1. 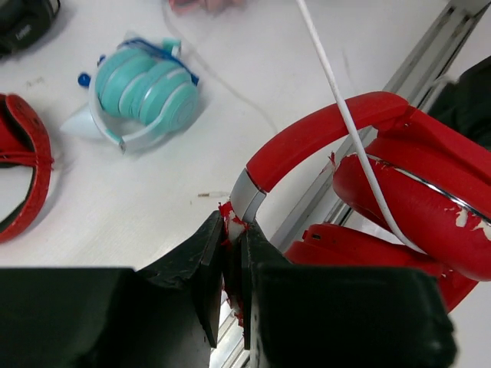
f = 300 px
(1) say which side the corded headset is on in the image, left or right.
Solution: left
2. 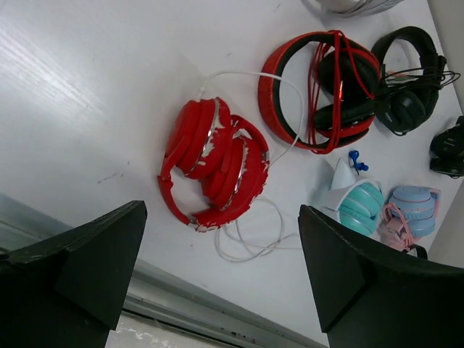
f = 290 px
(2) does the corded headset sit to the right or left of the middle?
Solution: right
